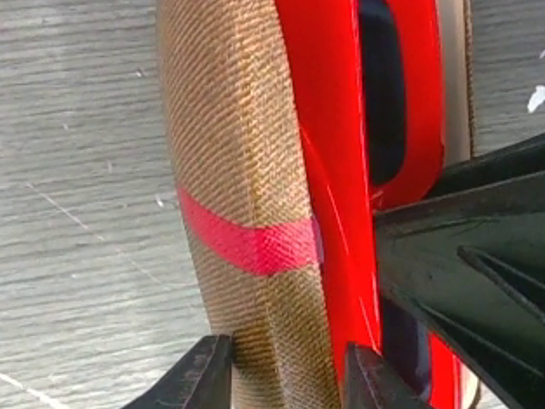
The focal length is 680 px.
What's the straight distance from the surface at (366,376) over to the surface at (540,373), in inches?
The distance is about 2.2 inches.
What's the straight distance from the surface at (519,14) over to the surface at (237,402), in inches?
The distance is about 5.2 inches.
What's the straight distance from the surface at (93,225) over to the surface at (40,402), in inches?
The distance is about 2.5 inches.
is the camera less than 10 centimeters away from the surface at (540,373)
No.
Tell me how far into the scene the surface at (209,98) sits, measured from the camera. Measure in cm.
The camera is 11.8 centimeters from the surface at (209,98).
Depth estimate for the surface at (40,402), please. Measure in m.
0.210 meters or so.
